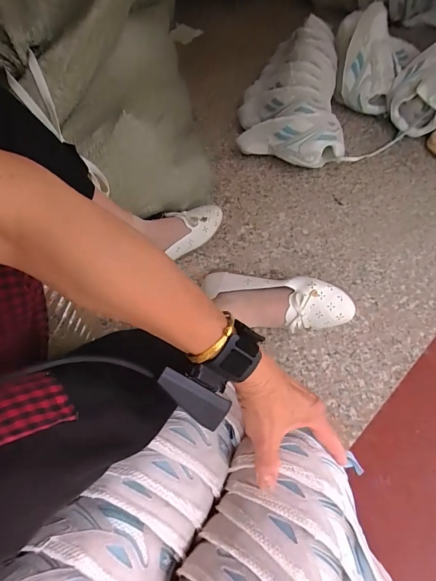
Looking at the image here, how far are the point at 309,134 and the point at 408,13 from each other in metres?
1.02

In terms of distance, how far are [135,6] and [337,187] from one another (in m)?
0.51

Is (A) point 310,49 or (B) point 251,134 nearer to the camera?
(B) point 251,134

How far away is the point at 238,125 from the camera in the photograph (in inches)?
34.00

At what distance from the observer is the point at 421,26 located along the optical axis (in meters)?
1.35

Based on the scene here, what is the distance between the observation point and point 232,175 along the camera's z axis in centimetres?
80.2

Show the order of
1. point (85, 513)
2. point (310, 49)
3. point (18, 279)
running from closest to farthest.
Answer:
point (18, 279)
point (85, 513)
point (310, 49)

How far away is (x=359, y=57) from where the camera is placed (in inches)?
34.48

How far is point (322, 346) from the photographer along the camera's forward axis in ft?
1.88

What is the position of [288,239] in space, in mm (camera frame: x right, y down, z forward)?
(138, -101, 701)

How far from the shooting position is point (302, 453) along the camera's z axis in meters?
0.35

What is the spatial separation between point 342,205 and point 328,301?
0.32 metres

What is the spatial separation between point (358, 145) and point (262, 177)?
0.28 m

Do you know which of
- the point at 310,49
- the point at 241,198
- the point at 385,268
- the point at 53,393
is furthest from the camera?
the point at 310,49

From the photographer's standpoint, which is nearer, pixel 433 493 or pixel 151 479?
pixel 151 479

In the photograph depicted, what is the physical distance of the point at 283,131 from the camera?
727mm

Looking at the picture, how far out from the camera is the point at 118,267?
0.23m

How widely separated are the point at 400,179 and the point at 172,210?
0.54m

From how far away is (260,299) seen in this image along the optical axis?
1.766ft

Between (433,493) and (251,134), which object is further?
(251,134)

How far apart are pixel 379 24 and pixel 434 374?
2.685 feet

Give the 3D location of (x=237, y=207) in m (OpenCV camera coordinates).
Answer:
(0.040, -0.176, 0.752)

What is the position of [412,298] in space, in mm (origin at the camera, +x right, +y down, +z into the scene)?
(345, 15, 628)
